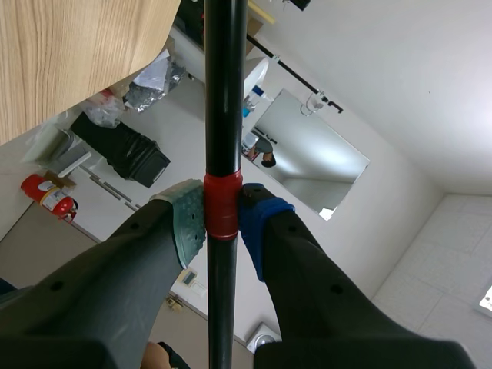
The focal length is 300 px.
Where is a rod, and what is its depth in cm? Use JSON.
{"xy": [224, 15], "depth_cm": 8.3}
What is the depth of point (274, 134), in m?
2.372
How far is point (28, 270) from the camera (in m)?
2.176
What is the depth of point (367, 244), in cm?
243.2
